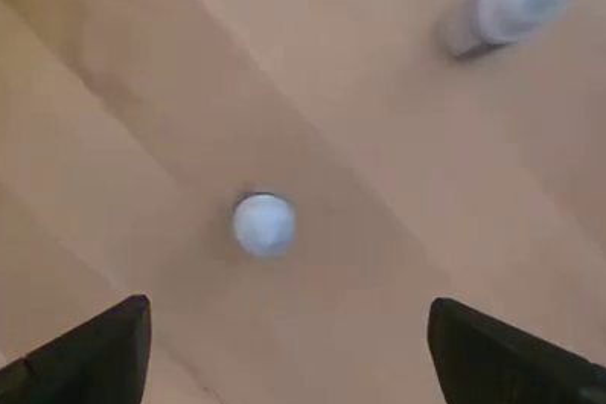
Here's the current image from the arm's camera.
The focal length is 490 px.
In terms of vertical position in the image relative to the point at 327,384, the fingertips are further up.
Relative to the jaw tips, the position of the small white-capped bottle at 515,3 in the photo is higher.
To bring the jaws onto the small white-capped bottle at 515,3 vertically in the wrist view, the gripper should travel 2.8 in up.
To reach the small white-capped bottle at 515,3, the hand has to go right.
